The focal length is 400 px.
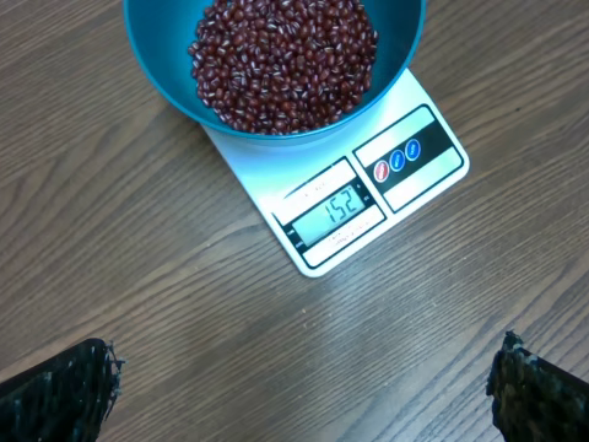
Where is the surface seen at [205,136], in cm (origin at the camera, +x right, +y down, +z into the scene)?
(-7.0, -6.6, 31.6)

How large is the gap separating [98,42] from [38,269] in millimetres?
187

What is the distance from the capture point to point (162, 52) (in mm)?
248

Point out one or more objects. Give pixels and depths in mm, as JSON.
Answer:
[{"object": "beans", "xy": [280, 62], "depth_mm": 263}, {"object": "blue bowl", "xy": [158, 49], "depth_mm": 245}, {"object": "display", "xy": [335, 210], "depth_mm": 289}, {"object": "white scale", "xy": [280, 172], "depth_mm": 289}]

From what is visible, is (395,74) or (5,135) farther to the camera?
(5,135)

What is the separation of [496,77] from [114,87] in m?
0.309

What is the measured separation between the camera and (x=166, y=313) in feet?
0.980

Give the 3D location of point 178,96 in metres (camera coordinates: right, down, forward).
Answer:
(-0.068, -0.073, 0.237)

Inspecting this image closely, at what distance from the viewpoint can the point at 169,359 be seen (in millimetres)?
294

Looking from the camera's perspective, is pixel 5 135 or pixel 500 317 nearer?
pixel 500 317

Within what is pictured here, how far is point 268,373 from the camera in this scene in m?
0.292

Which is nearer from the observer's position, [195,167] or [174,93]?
[174,93]

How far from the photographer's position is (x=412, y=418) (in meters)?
0.286

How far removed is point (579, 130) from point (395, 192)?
16.5 cm

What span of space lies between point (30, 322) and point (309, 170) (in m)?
0.237

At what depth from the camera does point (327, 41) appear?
265 millimetres

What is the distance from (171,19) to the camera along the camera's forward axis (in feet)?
0.855

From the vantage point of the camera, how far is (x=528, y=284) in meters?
0.297
